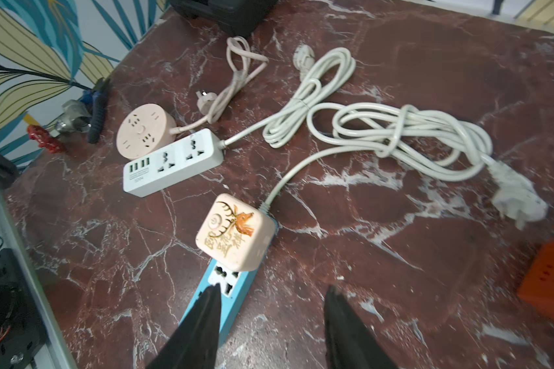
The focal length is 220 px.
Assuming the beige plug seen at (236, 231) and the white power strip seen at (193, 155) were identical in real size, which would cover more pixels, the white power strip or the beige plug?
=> the beige plug
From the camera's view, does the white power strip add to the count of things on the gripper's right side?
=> no
